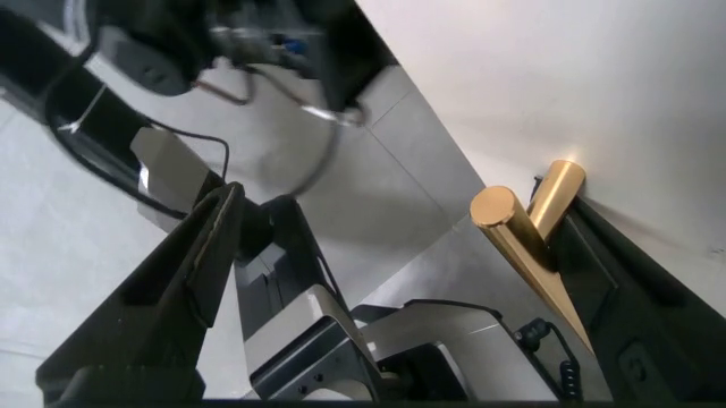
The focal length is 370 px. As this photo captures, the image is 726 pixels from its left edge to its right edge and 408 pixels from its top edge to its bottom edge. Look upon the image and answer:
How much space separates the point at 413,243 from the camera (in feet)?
3.12

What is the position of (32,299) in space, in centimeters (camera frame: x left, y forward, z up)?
(68.7, 77.4, -20.3)

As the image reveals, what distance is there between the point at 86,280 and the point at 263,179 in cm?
43.6

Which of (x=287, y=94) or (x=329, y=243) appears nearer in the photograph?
(x=287, y=94)

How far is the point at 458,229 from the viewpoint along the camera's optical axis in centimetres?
95.6

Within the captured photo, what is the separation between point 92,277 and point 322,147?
0.55 meters

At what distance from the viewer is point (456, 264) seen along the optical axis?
102.6cm

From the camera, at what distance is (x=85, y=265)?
29.67 inches

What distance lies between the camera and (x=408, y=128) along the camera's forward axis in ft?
2.42

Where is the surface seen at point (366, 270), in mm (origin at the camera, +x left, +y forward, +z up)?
(-15, 974, -176)

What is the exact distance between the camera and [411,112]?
71.5cm

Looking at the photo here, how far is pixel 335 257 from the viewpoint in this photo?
0.92 metres

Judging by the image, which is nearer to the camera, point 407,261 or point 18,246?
point 18,246

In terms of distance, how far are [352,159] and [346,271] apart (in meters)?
0.34

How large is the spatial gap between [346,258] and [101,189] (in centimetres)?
53.0

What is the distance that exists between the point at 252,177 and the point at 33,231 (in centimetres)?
40.8

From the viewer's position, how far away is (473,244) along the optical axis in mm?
1001

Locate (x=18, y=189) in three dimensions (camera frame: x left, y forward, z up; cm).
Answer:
(58.1, 62.9, 2.3)

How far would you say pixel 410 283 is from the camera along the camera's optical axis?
40.91 inches

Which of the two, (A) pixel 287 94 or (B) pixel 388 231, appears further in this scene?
(B) pixel 388 231

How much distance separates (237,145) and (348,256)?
39.5 centimetres
